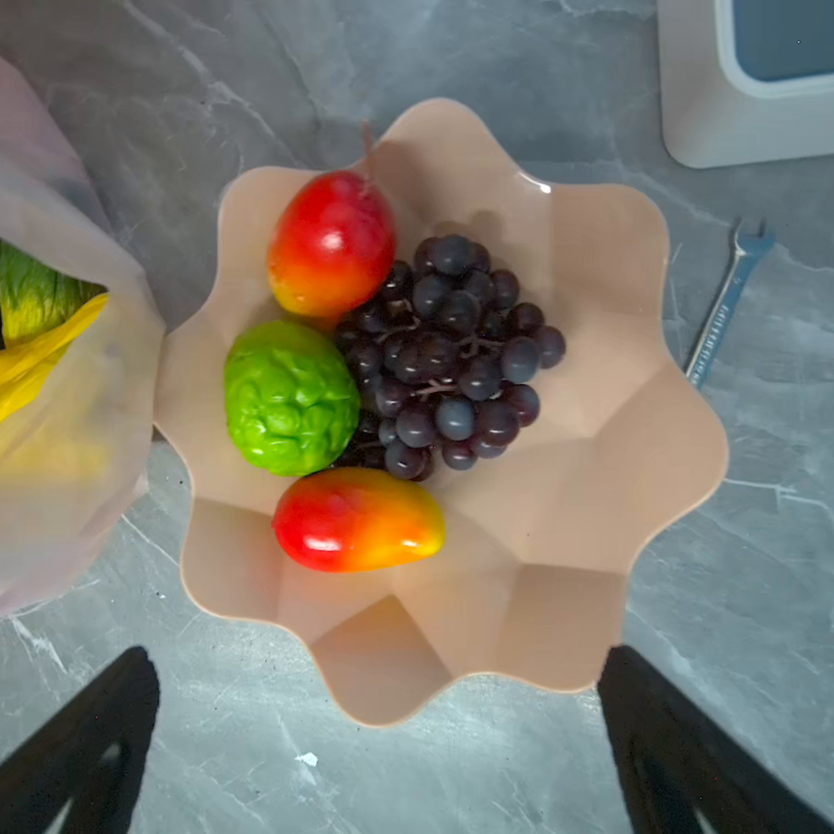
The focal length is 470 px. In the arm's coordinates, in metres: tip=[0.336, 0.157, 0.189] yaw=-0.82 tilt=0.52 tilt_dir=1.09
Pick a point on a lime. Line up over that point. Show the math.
Lime: pixel (291, 392)
Where the gripper would land: (430, 526)
Error right in the picture: about -0.056 m
Error up in the picture: about 0.058 m
Picture right, in the arm's axes = (cos(yaw), sin(yaw)) = (cos(-0.82), sin(-0.82)) = (0.682, -0.731)
Picture up, in the arm's axes = (-sin(yaw), cos(yaw)) = (0.731, 0.682)
Move = error right * picture right + error up * picture up = -0.056 * (0.682, -0.731) + 0.058 * (0.731, 0.682) = (0.004, 0.080) m
Target = tip + move = (0.336, 0.157) + (0.004, 0.080) = (0.340, 0.237) m
Length of the move = sqrt(0.004^2 + 0.080^2) = 0.080 m
Lined up before the move (within 0.02 m)? 0.080 >= 0.02, so no
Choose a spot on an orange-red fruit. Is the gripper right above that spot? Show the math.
Orange-red fruit: pixel (333, 241)
Where the gripper would land: (430, 526)
Error right in the picture: about -0.035 m
Error up in the picture: about 0.115 m
Picture right, in the arm's axes = (cos(yaw), sin(yaw)) = (cos(-0.82), sin(-0.82)) = (0.682, -0.731)
Picture up, in the arm's axes = (-sin(yaw), cos(yaw)) = (0.731, 0.682)
Move = error right * picture right + error up * picture up = -0.035 * (0.682, -0.731) + 0.115 * (0.731, 0.682) = (0.060, 0.104) m
Target = tip + move = (0.336, 0.157) + (0.060, 0.104) = (0.396, 0.261) m
Length of the move = sqrt(0.060^2 + 0.104^2) = 0.120 m
Lined up (within 0.02 m)? 0.120 >= 0.02, so no
